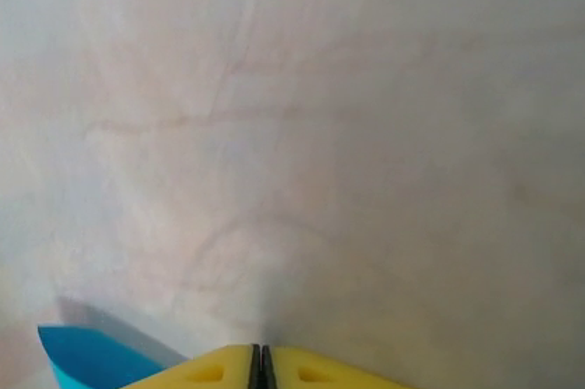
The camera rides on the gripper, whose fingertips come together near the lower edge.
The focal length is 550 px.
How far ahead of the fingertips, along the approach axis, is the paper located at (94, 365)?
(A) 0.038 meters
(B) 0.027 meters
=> B
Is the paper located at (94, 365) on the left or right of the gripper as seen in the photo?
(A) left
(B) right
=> A
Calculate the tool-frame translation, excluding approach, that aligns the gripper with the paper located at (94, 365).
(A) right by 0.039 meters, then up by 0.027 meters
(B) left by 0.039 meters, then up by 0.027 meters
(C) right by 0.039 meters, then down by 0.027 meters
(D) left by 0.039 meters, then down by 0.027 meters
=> D
